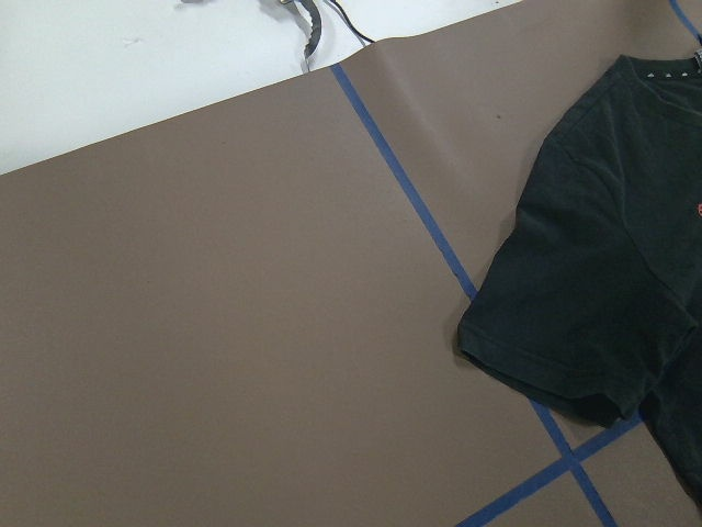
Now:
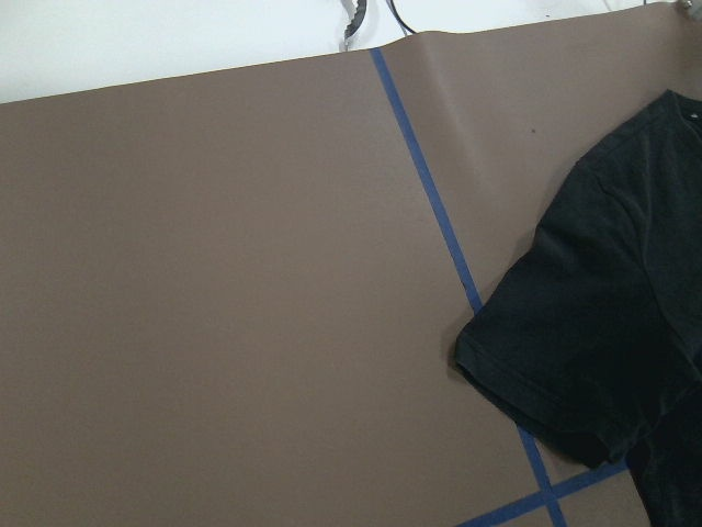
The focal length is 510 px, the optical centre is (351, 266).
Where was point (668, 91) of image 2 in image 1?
[622, 56]
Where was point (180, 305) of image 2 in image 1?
[191, 340]
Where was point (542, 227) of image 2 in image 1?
[521, 208]
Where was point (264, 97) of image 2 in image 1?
[238, 129]
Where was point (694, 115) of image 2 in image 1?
[651, 75]
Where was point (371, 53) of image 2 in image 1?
[332, 70]
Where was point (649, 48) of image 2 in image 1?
[597, 18]
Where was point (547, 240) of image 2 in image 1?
[528, 219]
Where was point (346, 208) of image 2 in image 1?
[332, 221]
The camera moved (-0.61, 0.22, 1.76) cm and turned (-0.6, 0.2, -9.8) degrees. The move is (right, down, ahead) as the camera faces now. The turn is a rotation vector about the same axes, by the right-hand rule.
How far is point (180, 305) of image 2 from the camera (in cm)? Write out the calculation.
In image 1: (191, 340)
Lens distortion: small
Corrected for the turn = (191, 340) rotated by (0.6, -0.2, 9.8) degrees = (179, 306)
Disparity in x = 179 − 180 = -1 px, too small to triangulate
Depth ≈ 37.2 cm
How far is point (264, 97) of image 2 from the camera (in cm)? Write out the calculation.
In image 1: (238, 129)
Lens distortion: small
Corrected for the turn = (238, 129) rotated by (0.6, -0.2, 9.8) degrees = (261, 106)
Disparity in y = 106 − 97 = 9 px, too small to triangulate
Depth ≈ 43.7 cm
